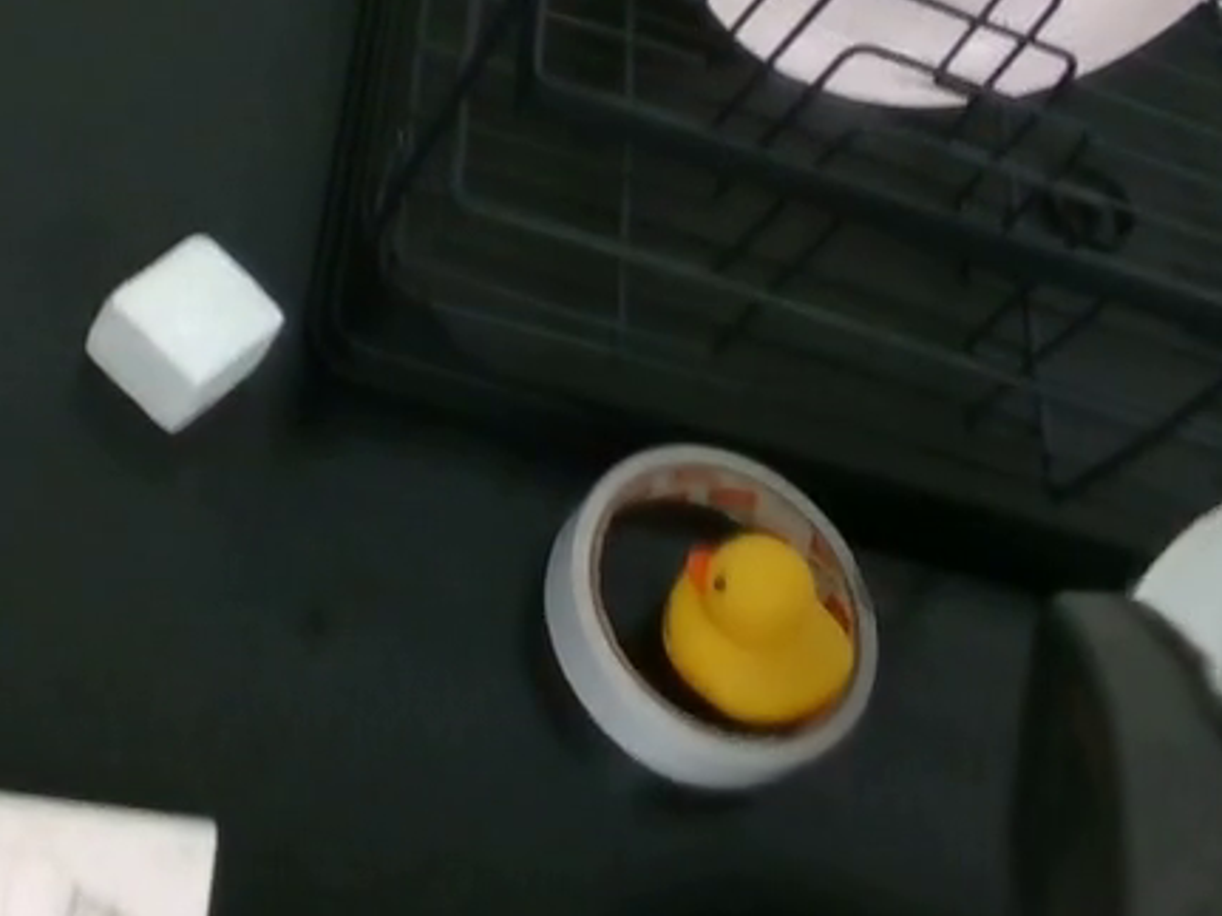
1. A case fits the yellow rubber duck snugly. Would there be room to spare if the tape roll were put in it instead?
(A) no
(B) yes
A
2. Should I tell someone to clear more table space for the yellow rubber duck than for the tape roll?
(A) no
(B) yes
A
